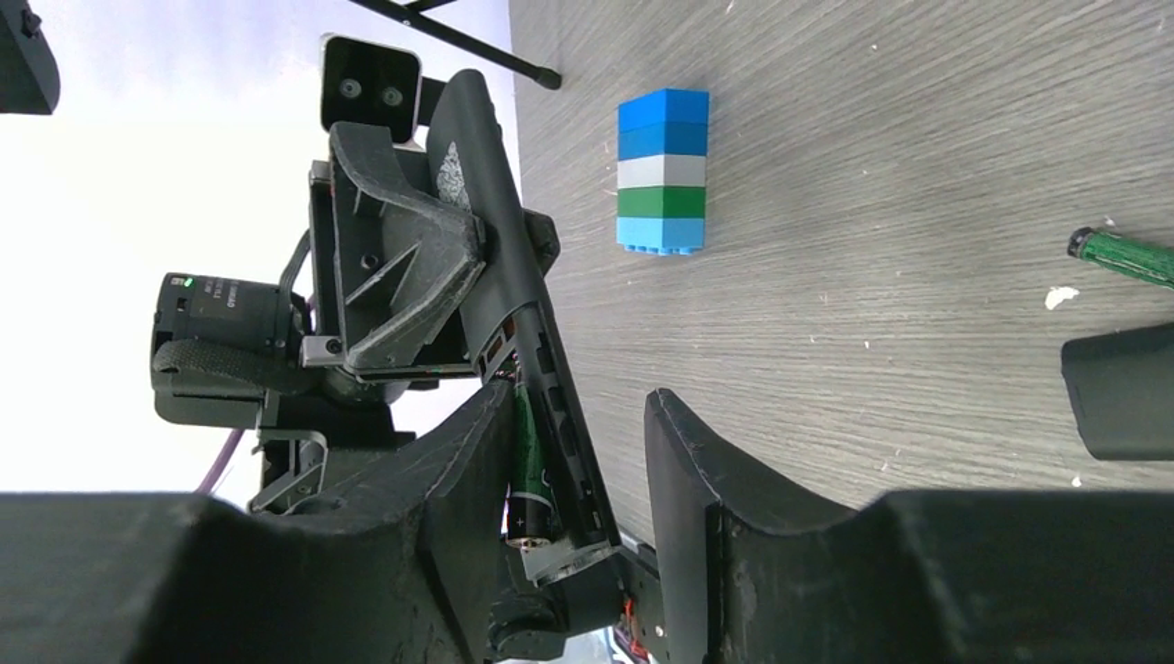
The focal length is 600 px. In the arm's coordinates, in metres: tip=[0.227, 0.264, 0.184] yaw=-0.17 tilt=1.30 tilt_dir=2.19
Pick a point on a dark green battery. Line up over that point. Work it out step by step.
Dark green battery: pixel (532, 497)
Where the gripper would land: (578, 401)
Offset right in the image ≈ 0.010 m, ignoring height (the point only appears left of the landing spot because of the viewpoint)
Offset up in the image ≈ -0.019 m
Image right, in the arm's axes = (cos(yaw), sin(yaw)) = (cos(-0.17), sin(-0.17)) = (0.986, -0.169)
Image up, in the arm's axes = (-sin(yaw), cos(yaw)) = (0.169, 0.986)
Move = offset right * image right + offset up * image up = 0.010 * (0.986, -0.169) + (-0.019) * (0.169, 0.986) = (0.007, -0.020) m
New position = tip + move = (0.227, 0.264) + (0.007, -0.020) = (0.234, 0.244) m
Distance to move = sqrt(0.007^2 + (-0.020)^2) = 0.021 m
Already lined up (within 0.02 m)? 0.021 >= 0.02, so no
